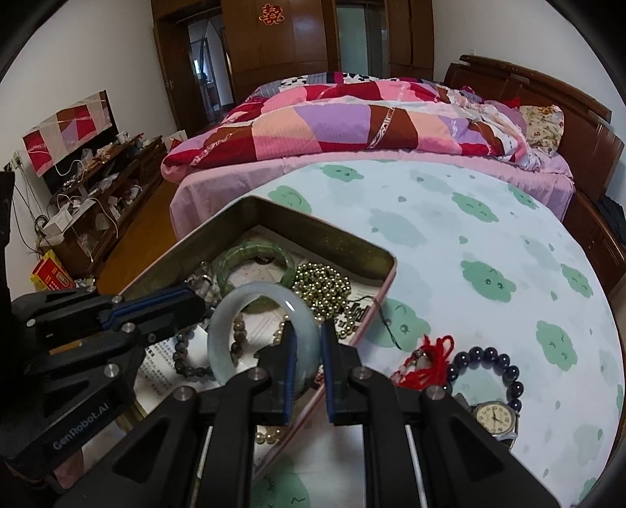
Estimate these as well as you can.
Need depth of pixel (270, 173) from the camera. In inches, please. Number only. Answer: 27.8
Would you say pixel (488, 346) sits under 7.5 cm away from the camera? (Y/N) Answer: N.
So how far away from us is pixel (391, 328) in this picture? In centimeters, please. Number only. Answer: 17.1
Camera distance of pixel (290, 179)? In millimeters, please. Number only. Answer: 312
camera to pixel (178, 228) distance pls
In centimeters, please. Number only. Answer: 79.9
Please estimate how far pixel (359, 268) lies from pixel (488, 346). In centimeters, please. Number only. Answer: 13.0
